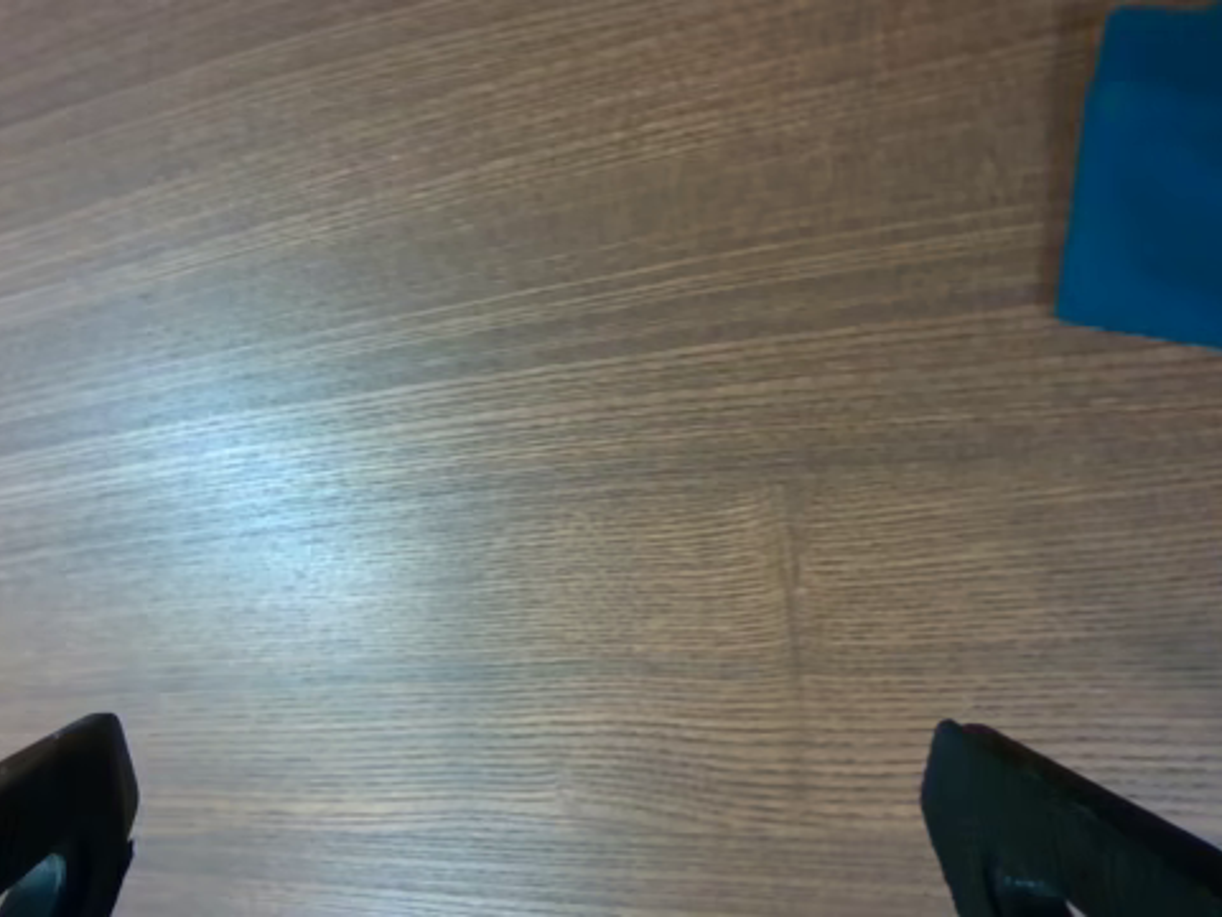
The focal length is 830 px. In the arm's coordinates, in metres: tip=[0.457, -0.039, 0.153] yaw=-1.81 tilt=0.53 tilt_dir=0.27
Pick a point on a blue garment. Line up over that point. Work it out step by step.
Blue garment: pixel (1220, 215)
Where the gripper would land: (694, 585)
Error right in the image ~ 0.132 m
Error up in the image ~ 0.098 m
Image right, in the arm's axes = (cos(yaw), sin(yaw)) = (cos(-1.81), sin(-1.81)) = (-0.237, -0.972)
Image up, in the arm's axes = (-sin(yaw), cos(yaw)) = (0.972, -0.237)
Move = error right * image right + error up * image up = 0.132 * (-0.237, -0.972) + 0.098 * (0.972, -0.237) = (0.064, -0.152) m
Target = tip + move = (0.457, -0.039) + (0.064, -0.152) = (0.521, -0.191) m
Distance to move = sqrt(0.064**2 + (-0.152)**2) = 0.165 m
Lined up before moving (within 0.02 m)? 0.165 >= 0.02, so no
